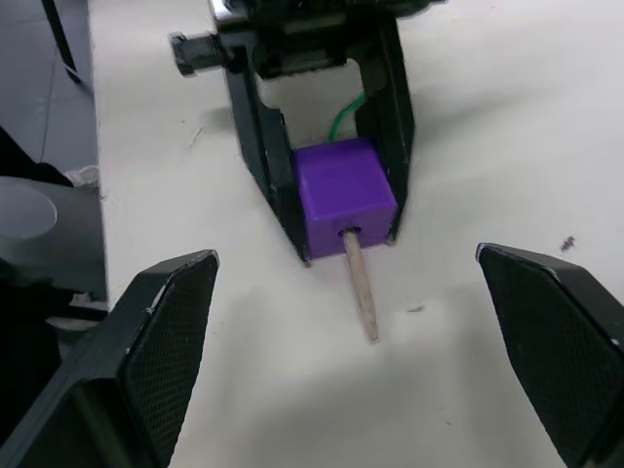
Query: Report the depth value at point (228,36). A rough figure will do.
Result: 0.12 m.
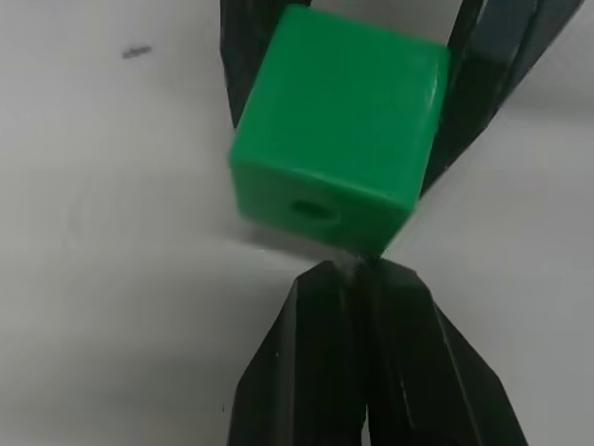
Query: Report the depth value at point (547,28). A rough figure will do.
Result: 0.07 m.
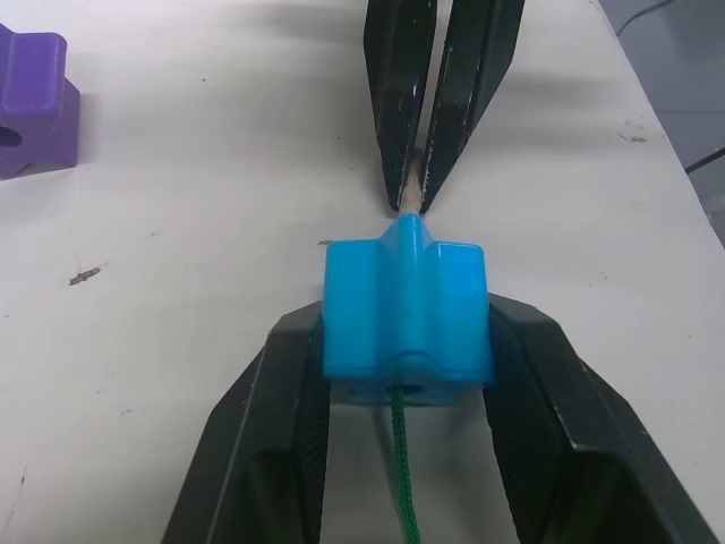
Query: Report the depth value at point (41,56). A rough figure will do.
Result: 0.12 m.
